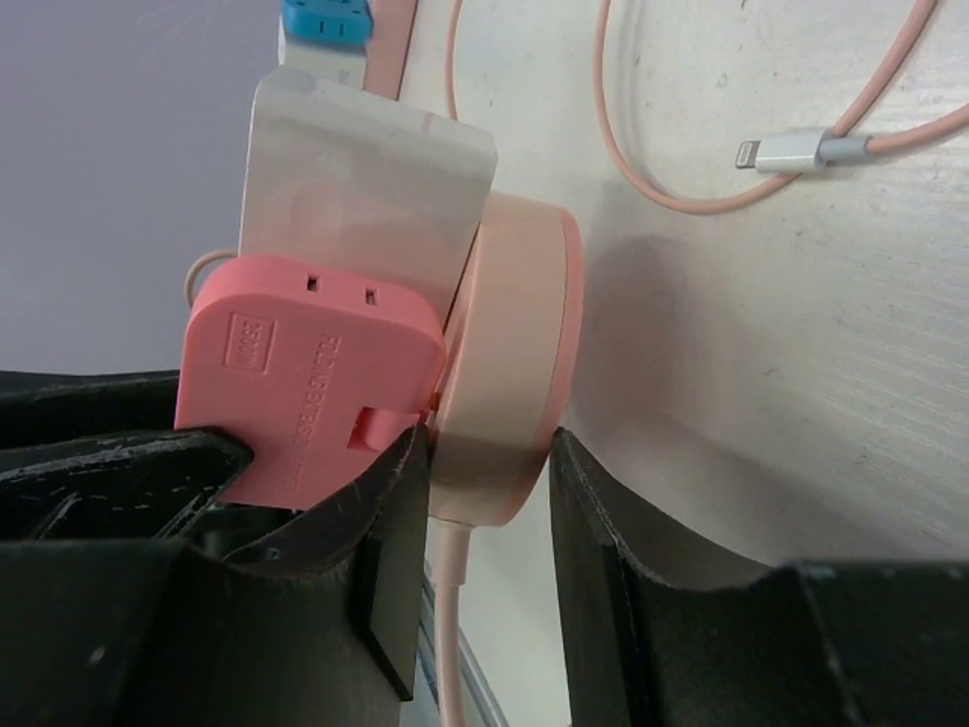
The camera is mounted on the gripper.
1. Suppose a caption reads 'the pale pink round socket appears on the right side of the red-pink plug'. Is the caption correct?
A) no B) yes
B) yes
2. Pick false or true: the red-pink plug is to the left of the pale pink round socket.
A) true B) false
A) true
